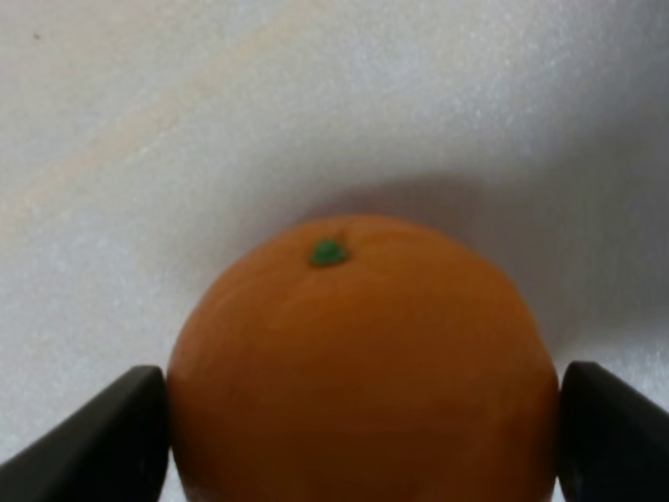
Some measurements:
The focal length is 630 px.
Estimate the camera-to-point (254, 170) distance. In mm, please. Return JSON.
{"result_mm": 143}
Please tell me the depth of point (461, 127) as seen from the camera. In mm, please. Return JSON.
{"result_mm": 140}
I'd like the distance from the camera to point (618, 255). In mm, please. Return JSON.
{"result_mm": 149}
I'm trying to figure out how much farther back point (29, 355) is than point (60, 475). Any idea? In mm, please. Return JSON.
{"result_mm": 83}
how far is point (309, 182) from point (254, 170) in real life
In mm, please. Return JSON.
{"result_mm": 13}
